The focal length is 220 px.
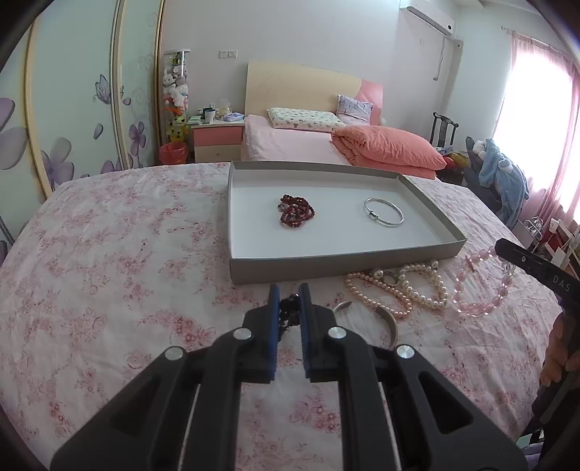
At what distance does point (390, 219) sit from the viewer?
1.049ft

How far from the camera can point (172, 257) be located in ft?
0.697

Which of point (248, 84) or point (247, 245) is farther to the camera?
point (248, 84)

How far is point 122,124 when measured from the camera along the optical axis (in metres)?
1.027

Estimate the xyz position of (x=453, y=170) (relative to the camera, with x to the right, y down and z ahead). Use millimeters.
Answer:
(1753, -699, 1827)

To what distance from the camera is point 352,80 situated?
184.3 cm

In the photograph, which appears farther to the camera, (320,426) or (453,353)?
(453,353)

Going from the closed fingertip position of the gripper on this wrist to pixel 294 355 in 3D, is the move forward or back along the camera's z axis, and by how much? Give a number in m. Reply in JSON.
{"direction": "forward", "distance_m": 0.027}

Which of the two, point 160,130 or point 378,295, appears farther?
point 160,130

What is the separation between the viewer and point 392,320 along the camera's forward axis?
180 mm

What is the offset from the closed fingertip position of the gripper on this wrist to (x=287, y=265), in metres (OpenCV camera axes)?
(-0.001, -0.009, 0.062)

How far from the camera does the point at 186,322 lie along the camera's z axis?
0.535 ft

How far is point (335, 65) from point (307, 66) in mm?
313

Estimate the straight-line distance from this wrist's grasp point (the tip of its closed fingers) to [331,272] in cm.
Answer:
9.6

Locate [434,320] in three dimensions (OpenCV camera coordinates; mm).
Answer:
(155, 90, 189)

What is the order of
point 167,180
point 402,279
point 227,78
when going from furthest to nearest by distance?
1. point 227,78
2. point 167,180
3. point 402,279

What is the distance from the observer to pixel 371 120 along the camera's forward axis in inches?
83.35

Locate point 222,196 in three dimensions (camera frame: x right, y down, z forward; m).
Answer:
(-0.098, -0.058, 0.312)

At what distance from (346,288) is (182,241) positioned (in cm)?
18.6

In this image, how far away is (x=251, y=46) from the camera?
1492 mm

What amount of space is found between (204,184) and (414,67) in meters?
2.999

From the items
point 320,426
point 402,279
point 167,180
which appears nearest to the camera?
point 320,426

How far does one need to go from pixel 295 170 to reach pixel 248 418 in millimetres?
340

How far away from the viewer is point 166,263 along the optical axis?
8.10 inches

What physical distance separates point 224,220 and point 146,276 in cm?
11.8

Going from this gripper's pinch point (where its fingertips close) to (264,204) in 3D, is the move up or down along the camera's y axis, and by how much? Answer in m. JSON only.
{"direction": "up", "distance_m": 0.078}

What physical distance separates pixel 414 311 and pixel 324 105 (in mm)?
2285
